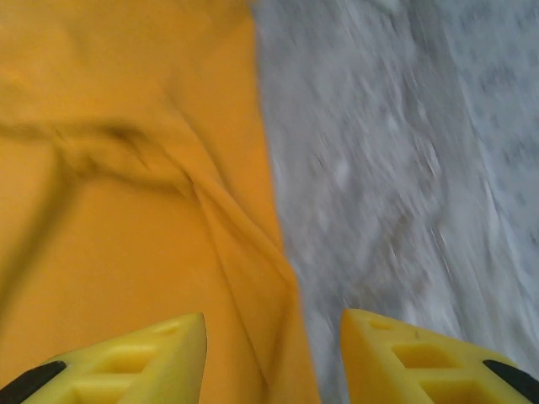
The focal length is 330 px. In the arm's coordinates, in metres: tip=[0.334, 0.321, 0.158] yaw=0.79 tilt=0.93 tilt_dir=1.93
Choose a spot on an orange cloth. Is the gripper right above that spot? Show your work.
Orange cloth: at (137, 210)
Where the gripper would land: (168, 331)
Error right in the picture ≈ -0.029 m
Error up in the picture ≈ 0.072 m
Picture right, in the arm's axes = (cos(yaw), sin(yaw)) = (cos(0.79), sin(0.79)) = (0.704, 0.710)
Picture up, in the arm's axes = (-sin(yaw), cos(yaw)) = (-0.710, 0.704)
Move = error right × picture right + error up × picture up = -0.029 × (0.704, 0.710) + 0.072 × (-0.710, 0.704) = (-0.072, 0.030) m
Goal = tip + move = (0.334, 0.321) + (-0.072, 0.030) = (0.262, 0.351) m
Length of the move = √((-0.072)² + 0.030²) = 0.078 m
Lined up (within 0.02 m)? 0.078 ≥ 0.02, so no
